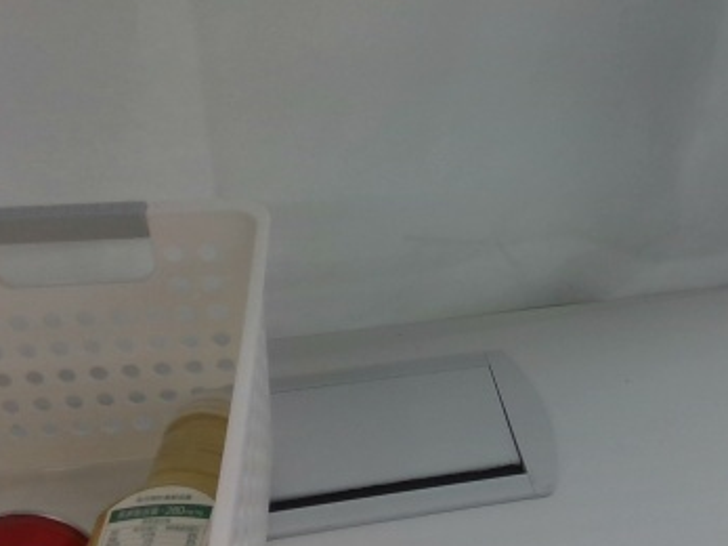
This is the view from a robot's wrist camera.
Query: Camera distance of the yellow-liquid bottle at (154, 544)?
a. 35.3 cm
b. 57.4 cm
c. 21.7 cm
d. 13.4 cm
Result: a
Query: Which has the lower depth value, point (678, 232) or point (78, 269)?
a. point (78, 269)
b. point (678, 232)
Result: a
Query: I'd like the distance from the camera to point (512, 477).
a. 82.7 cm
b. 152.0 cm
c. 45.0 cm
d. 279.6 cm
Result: c
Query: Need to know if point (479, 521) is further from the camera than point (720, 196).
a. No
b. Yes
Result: a
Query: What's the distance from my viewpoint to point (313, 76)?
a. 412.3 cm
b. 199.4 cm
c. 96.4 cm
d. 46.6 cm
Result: d
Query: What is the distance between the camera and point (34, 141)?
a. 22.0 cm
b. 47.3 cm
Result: b
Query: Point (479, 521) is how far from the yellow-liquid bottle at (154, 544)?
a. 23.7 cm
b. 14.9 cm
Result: b
